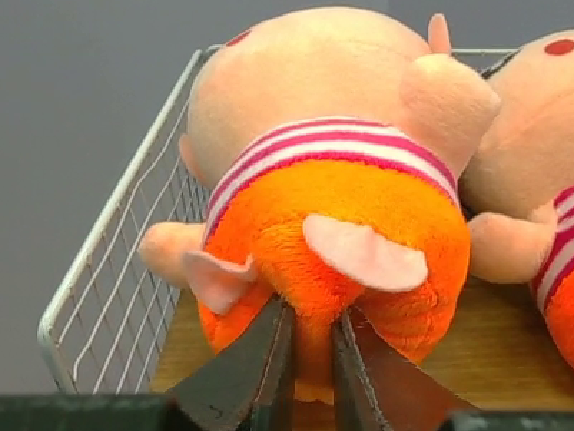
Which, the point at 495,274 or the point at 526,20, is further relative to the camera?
the point at 526,20

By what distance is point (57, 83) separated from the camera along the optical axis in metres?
0.450

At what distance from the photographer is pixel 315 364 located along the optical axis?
132 millimetres

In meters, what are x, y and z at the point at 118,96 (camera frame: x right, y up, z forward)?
(-0.144, 0.101, 0.494)

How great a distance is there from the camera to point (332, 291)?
128mm

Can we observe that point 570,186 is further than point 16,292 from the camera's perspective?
No

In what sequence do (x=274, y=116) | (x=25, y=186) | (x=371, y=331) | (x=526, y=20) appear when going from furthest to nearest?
1. (x=526, y=20)
2. (x=25, y=186)
3. (x=274, y=116)
4. (x=371, y=331)

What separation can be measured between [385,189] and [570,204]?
3.34 inches

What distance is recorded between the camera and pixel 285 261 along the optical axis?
13.1 centimetres

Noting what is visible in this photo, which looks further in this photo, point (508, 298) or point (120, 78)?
point (120, 78)

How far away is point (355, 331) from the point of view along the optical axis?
4.40 inches

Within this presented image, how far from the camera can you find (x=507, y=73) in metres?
0.220

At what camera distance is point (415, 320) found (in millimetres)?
144

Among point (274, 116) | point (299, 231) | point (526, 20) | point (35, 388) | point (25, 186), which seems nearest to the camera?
point (299, 231)

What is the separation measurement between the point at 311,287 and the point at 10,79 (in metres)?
0.378

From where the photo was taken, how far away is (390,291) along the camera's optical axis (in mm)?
127

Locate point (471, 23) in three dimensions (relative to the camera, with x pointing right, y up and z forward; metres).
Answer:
(0.221, 0.229, 0.667)

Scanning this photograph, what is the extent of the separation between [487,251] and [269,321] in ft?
0.328

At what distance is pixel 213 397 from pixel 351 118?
10.9 cm

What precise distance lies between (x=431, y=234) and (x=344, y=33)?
0.083 meters

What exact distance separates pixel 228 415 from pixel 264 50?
0.148 metres

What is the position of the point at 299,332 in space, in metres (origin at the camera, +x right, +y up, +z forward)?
(0.003, -0.027, 0.129)

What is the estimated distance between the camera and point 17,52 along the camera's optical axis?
420 mm
